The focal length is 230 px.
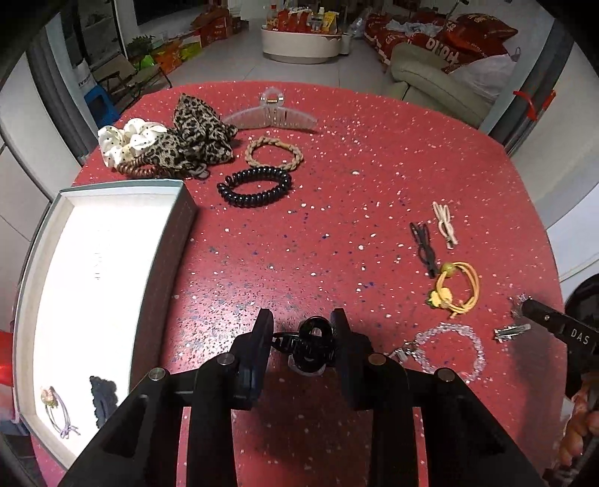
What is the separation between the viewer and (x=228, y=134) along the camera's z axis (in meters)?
0.204

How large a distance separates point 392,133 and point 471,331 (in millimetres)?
257

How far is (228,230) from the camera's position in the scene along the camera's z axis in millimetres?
182

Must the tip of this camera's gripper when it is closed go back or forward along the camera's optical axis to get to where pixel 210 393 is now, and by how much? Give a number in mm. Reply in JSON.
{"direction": "back", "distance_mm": 72}

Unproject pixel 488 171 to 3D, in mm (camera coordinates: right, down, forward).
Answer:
(303, -138, 265)

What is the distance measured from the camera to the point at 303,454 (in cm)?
11.6

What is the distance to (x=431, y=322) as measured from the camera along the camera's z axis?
0.531ft

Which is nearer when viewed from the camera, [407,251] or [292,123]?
[407,251]

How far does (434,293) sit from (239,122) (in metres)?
0.265

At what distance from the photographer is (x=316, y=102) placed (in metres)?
0.281

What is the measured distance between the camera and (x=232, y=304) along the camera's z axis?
15.8 cm

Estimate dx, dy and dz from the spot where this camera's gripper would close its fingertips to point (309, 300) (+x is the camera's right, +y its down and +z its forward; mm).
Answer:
(5, -3, 33)

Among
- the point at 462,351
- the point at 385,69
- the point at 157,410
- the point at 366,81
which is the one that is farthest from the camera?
the point at 385,69

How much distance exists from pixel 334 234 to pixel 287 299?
0.066 m

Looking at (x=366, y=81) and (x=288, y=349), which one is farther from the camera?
(x=366, y=81)

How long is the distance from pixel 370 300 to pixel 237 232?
0.118 m

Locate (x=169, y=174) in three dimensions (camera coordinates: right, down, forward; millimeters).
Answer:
(-133, -82, 194)

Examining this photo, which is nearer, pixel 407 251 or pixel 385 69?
pixel 407 251

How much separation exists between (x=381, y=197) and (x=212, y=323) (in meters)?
0.185

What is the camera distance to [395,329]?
15.8 centimetres

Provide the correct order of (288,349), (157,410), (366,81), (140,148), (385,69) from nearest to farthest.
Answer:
(157,410), (288,349), (140,148), (366,81), (385,69)

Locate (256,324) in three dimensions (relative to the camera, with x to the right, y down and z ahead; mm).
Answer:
(-22, 32, 104)

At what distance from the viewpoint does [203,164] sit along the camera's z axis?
200 mm

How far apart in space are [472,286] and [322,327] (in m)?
0.164

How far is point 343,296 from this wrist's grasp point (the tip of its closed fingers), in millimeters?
48

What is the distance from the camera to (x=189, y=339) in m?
0.144

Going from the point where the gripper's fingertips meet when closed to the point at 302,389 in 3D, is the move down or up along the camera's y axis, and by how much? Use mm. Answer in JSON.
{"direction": "down", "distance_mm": 55}
